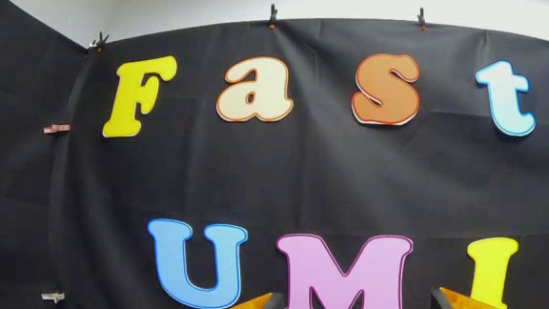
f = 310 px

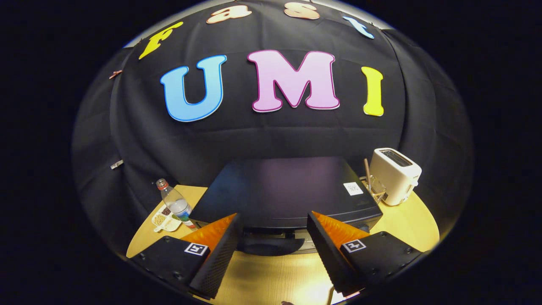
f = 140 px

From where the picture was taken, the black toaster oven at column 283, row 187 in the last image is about 26.4cm away.
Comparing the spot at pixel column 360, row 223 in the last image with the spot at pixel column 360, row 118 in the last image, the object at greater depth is the spot at pixel column 360, row 118 in the last image.
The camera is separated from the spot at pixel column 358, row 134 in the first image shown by 76.2cm.
